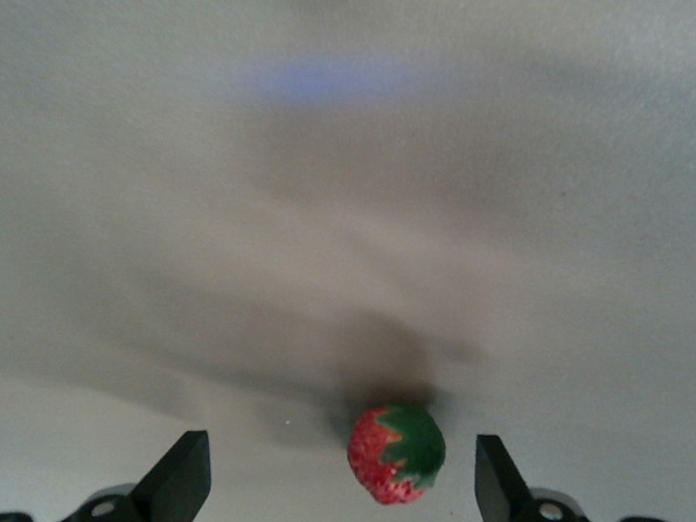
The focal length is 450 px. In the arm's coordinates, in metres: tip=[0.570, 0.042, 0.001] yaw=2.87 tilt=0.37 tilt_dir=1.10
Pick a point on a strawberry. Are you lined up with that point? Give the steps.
Strawberry: at (395, 447)
Going straight down, the gripper lands at: (346, 441)
Gap right in the image ≈ 0.018 m
Gap up in the image ≈ 0.014 m
Image right, in the arm's axes = (cos(yaw), sin(yaw)) = (cos(2.87), sin(2.87)) = (-0.963, 0.268)
Image up, in the arm's axes = (-sin(yaw), cos(yaw)) = (-0.268, -0.963)
Move = gap right · image right + gap up · image up = 0.018 · (-0.963, 0.268) + 0.014 · (-0.268, -0.963) = (-0.021, -0.009) m
Goal = tip + move = (0.570, 0.042) + (-0.021, -0.009) = (0.549, 0.033) m
Distance to move = √((-0.021)² + (-0.009)²) = 0.023 m
Lined up (within 0.02 m)? 0.023 ≥ 0.02, so no
